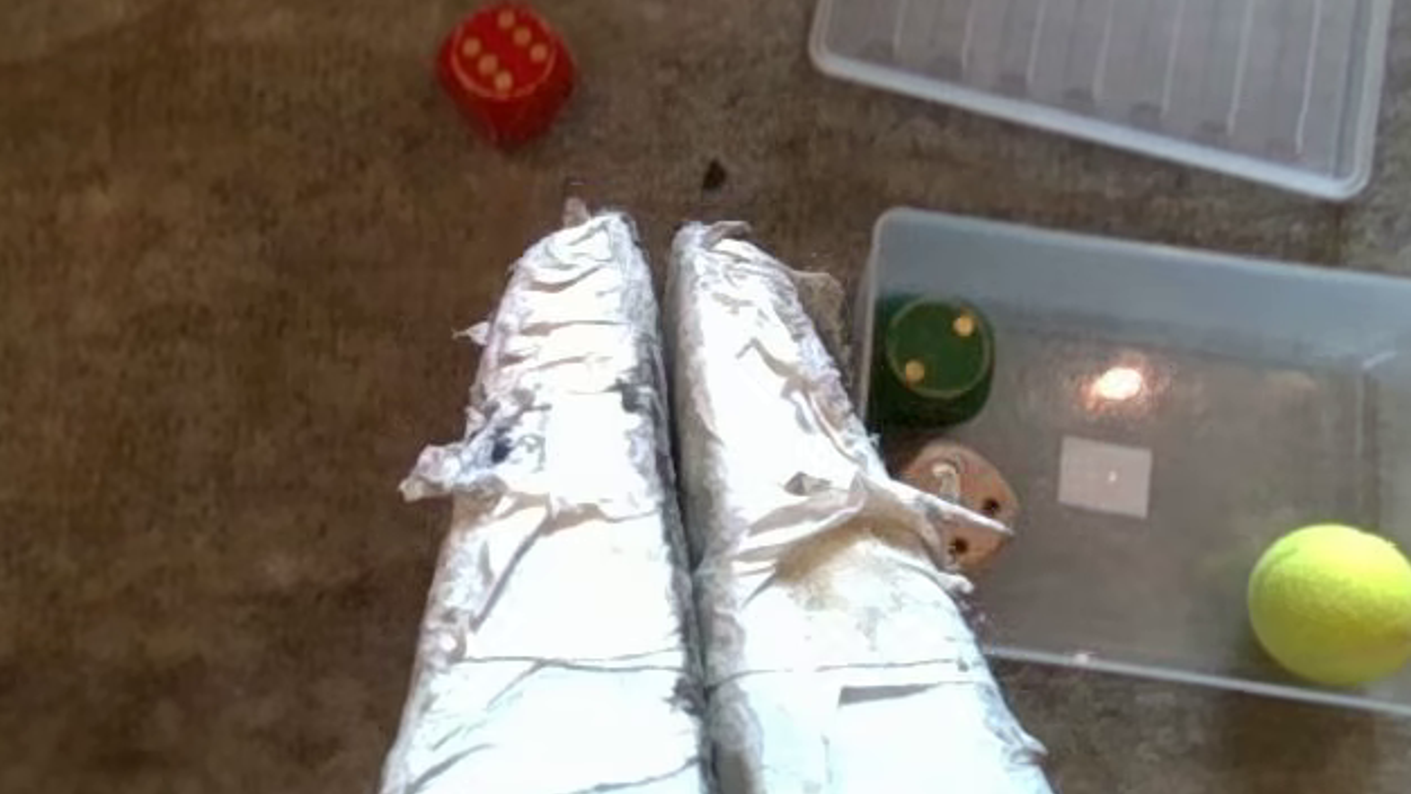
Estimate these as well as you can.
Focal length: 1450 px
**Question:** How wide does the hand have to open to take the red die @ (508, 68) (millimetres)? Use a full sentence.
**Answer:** In reality, the red die @ (508, 68) is 63 millimetres wide.

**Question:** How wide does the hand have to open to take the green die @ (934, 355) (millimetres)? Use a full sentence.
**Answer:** In reality, the green die @ (934, 355) is 54 millimetres wide.

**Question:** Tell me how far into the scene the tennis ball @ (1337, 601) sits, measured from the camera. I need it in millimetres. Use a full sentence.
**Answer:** Seen from the camera, the tennis ball @ (1337, 601) lies at a depth of 593 millimetres.

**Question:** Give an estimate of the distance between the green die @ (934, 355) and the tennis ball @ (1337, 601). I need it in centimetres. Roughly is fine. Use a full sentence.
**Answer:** The green die @ (934, 355) and the tennis ball @ (1337, 601) are 19 centimetres apart.

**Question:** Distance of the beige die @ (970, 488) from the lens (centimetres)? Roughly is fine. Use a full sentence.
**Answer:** The camera sees the beige die @ (970, 488) at a depth of 61 centimetres.

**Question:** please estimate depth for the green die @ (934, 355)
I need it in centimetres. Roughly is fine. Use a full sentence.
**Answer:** From the viewpoint of this photo, the green die @ (934, 355) is 62 centimetres away.

